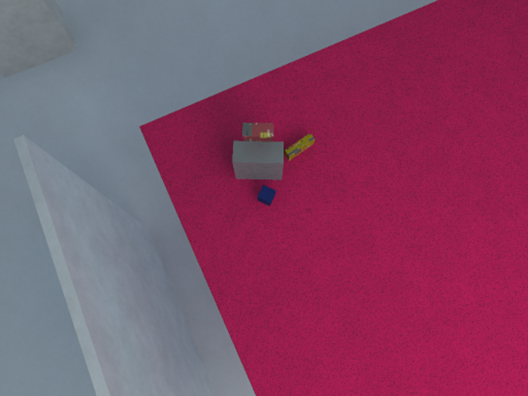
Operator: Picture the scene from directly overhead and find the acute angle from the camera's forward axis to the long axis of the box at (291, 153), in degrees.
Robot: 55°.
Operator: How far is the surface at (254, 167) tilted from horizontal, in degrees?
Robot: 89°.
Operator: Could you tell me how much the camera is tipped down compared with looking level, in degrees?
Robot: 73°.
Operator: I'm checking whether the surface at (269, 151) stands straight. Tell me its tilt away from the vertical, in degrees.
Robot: 90°.
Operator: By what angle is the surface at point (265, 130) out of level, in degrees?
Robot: 14°.
